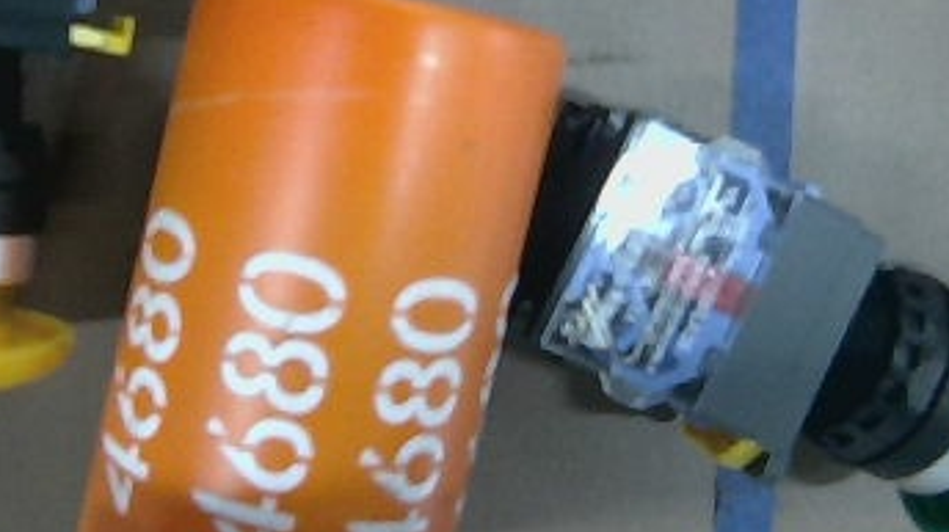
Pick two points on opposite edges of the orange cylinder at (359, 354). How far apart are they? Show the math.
Actual span ≈ 4.3 cm
Opposite edges: (128, 300), (488, 385)
Apparent span = √((488 - 128)² + (385 - 300)²) = 370 px
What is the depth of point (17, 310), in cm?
15.9
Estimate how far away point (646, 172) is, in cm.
16.0
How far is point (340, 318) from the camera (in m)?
0.136
